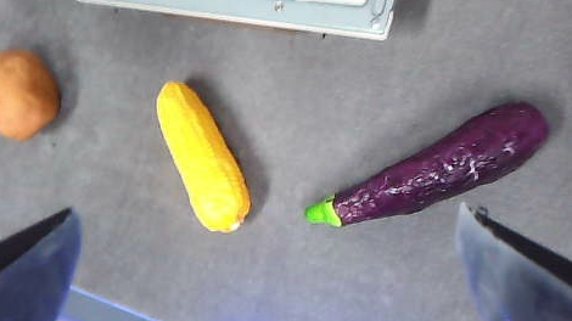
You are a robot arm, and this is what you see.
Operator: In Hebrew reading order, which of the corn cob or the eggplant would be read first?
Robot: the eggplant
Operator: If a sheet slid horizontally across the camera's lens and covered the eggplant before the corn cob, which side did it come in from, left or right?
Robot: right
